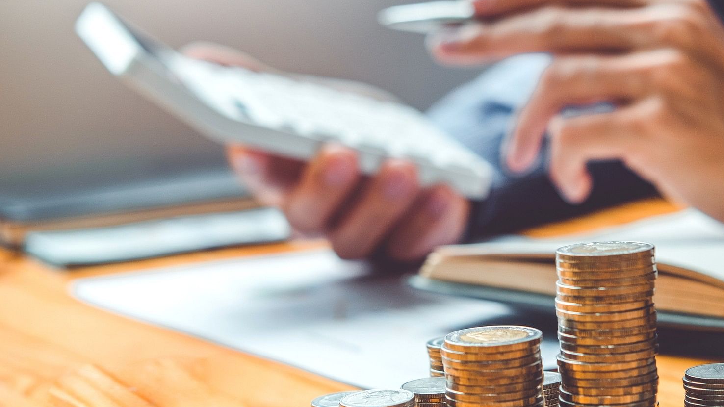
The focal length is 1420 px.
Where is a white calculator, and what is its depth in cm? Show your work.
Location: (279, 109)
Opposite edges: (76, 31), (491, 175)
Span in pixels = sqrt((491 - 76)**2 + (175 - 31)**2) = 439 px
True span ~ 17.6 cm
Depth = focal length * true span / span in pixels = 1420 * 17.6 / 439 = 56.9 cm
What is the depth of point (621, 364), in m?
0.350
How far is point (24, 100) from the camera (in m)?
0.806
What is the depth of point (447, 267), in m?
0.481
